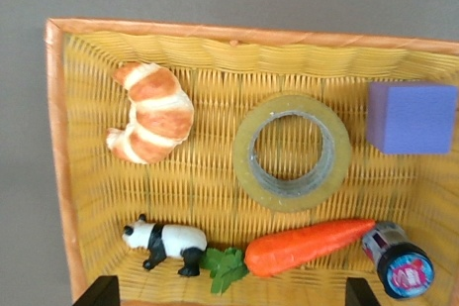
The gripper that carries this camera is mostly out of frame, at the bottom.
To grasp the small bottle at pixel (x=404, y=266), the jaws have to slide right.
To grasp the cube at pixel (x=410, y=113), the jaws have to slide right.
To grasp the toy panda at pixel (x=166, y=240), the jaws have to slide left.
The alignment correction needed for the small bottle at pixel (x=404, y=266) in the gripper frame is 145 millimeters to the right and 56 millimeters down.
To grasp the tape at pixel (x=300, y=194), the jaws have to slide right.
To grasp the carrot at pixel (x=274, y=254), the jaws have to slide right.
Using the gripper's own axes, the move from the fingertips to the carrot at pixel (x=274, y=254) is 29 millimeters to the right, 62 millimeters down and 233 millimeters forward.
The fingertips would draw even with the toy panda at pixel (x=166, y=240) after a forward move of 232 millimeters.
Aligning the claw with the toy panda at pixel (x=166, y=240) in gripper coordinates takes 84 millimeters to the left and 47 millimeters down.
